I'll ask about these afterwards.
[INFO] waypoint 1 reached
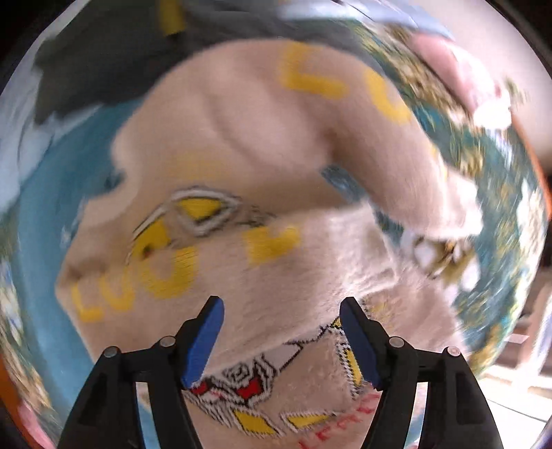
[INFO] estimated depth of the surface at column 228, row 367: 18.1 centimetres
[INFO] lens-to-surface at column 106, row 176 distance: 21.0 centimetres
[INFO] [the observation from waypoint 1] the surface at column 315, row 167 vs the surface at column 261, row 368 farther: the surface at column 315, row 167
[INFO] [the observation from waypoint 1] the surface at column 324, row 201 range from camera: 21.6 centimetres
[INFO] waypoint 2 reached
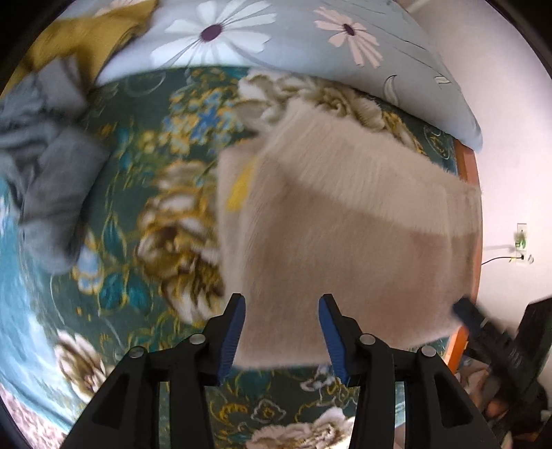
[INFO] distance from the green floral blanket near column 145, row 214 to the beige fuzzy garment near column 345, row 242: 21.0 centimetres
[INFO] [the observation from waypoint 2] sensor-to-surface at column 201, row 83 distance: 21.4 centimetres
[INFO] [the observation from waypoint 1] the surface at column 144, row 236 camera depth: 20.3 centimetres
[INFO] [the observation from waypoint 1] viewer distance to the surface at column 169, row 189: 21.1 centimetres
